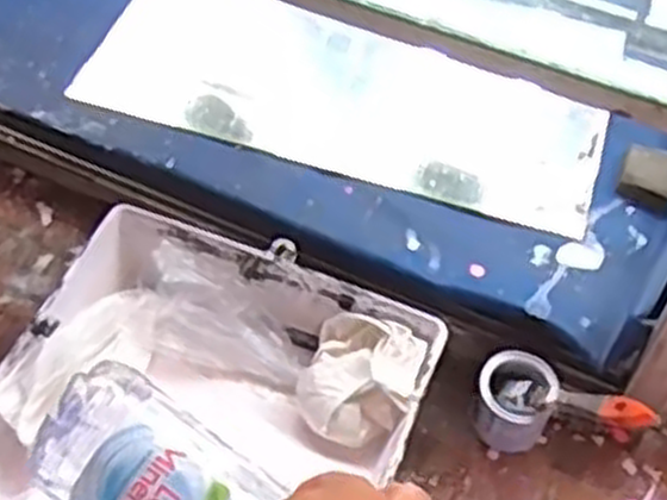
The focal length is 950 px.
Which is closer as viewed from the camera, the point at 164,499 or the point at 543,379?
the point at 164,499

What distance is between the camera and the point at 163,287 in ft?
2.491

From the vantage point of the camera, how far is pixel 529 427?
2.322 ft

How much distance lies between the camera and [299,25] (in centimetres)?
115.8

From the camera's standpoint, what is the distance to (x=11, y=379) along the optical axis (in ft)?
2.292

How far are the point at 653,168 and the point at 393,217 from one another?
247 mm

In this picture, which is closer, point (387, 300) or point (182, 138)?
point (387, 300)

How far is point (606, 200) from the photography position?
0.835 m

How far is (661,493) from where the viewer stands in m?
0.733

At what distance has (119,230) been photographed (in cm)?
77.6

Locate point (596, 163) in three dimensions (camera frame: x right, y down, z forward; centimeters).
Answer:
(23.5, -7.8, 84.9)

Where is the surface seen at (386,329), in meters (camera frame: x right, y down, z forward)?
(0.041, 0.060, 0.737)

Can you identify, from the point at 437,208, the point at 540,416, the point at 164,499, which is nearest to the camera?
the point at 164,499

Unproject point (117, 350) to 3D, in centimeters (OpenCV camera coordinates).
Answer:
(-17.2, 7.9, 75.8)

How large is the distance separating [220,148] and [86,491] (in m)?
0.476

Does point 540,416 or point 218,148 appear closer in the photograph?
point 540,416

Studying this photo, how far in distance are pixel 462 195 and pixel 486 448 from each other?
0.450m

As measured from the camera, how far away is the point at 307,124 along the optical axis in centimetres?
121.2

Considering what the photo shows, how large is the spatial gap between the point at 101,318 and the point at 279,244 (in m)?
0.153

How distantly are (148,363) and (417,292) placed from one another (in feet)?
0.729

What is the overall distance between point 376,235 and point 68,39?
0.393 metres

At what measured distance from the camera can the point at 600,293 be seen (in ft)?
2.520

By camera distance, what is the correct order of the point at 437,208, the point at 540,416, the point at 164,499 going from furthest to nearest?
1. the point at 437,208
2. the point at 540,416
3. the point at 164,499
